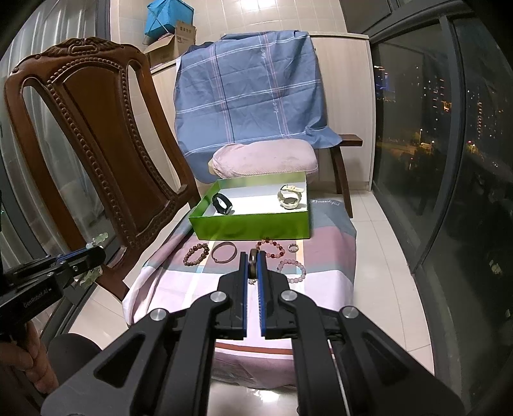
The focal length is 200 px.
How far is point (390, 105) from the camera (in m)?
0.830
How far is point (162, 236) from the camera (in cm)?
54.1
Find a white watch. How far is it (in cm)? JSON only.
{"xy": [291, 200], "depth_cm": 52.9}
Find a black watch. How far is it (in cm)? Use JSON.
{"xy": [228, 205], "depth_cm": 54.5}
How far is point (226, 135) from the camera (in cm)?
114.5
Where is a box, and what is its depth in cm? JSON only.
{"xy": [259, 217], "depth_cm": 40.9}
